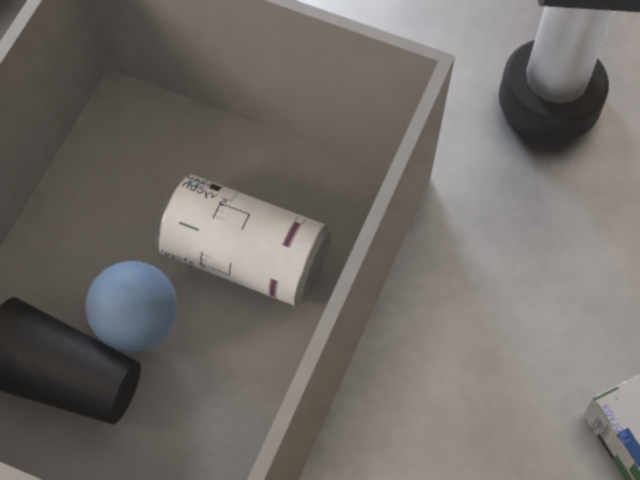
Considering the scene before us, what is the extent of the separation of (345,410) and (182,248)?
0.173 m

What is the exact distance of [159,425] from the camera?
97.7 cm

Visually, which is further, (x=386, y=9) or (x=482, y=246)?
(x=386, y=9)

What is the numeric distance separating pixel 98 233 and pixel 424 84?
28.8 centimetres

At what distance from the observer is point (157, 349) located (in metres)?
1.006

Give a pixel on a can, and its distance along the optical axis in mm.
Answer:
[242,239], 982 mm

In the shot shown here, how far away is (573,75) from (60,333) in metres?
0.449

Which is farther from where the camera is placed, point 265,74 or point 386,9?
point 386,9

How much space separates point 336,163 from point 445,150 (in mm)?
93

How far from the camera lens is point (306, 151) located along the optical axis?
109.4 cm

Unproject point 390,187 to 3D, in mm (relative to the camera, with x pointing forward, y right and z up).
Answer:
(886, 47, 35)

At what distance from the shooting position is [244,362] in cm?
100.3

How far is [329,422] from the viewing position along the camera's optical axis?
986mm

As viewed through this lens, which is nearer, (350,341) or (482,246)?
(350,341)

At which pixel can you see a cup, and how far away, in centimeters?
(62, 365), 93.1 centimeters

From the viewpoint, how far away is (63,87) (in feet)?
3.441

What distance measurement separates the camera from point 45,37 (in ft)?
3.220

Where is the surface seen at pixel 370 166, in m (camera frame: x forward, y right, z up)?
(1.089, 0.042, 0.061)

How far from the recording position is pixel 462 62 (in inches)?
45.11
